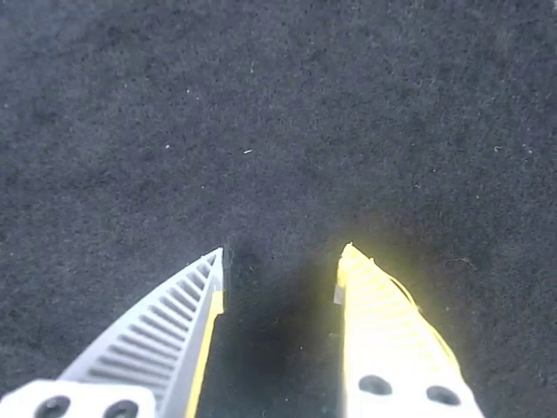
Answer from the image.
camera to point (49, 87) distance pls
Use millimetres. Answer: around 124 mm
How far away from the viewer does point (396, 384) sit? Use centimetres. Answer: around 7.5 cm
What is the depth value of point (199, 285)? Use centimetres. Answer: around 10.9 cm
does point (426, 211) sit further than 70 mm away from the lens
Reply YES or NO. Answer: YES
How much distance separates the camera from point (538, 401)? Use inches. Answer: around 6.8 in
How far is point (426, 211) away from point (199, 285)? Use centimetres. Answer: around 8.9 cm
